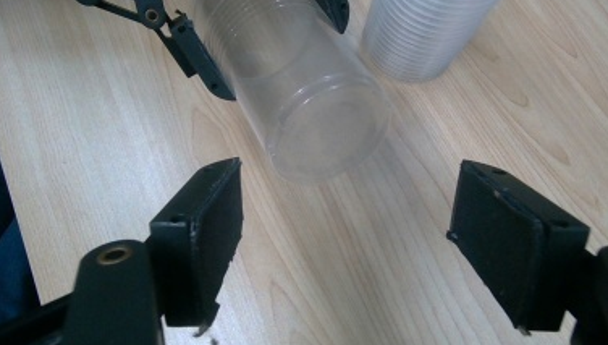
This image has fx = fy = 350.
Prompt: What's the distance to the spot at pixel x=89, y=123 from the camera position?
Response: 0.240 m

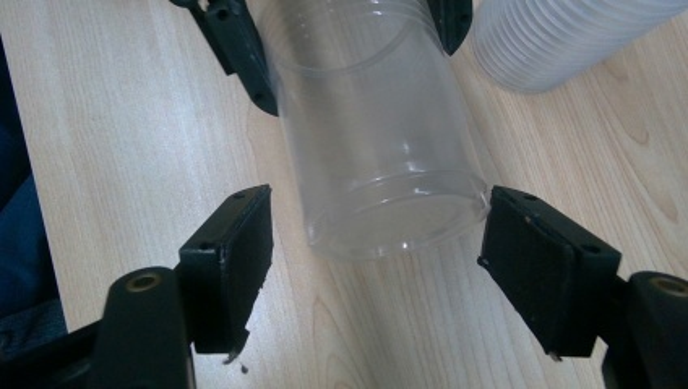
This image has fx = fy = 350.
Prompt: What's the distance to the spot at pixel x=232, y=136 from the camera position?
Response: 0.197 m

